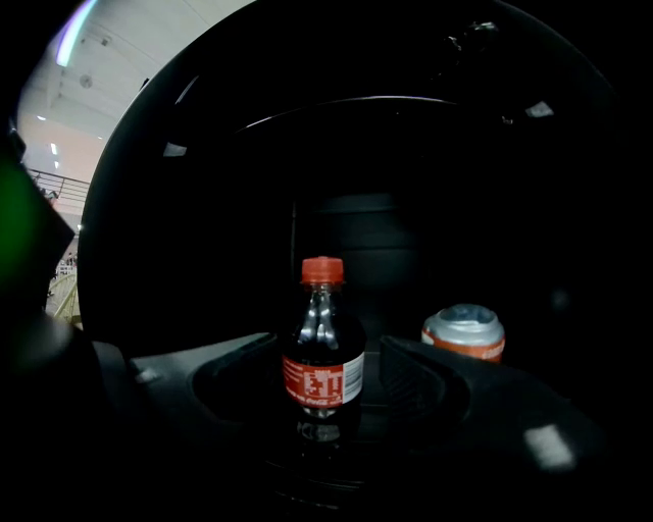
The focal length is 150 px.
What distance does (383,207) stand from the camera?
0.991 ft

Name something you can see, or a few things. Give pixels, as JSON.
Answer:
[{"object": "silver-topped can", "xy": [464, 331]}]

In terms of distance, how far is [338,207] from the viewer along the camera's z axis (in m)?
0.323

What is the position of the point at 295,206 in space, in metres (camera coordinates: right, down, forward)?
(-0.073, -0.125, 0.340)

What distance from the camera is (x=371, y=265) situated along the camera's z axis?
0.301m

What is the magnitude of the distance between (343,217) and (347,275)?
0.123 m

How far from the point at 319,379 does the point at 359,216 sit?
29.6 cm

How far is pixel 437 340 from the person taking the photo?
8.7cm

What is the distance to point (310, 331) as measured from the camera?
8.9cm

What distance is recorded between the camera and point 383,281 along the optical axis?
0.293 meters

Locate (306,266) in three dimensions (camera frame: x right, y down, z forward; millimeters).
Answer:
(-14, 4, 107)

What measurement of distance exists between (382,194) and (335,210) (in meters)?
0.107

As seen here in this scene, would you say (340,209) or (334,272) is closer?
(334,272)

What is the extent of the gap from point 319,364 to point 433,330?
3.29 inches

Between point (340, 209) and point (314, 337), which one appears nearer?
point (314, 337)

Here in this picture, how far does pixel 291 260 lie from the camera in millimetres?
335

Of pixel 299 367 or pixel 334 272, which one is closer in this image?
pixel 299 367

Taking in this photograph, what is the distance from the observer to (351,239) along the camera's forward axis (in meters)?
0.314
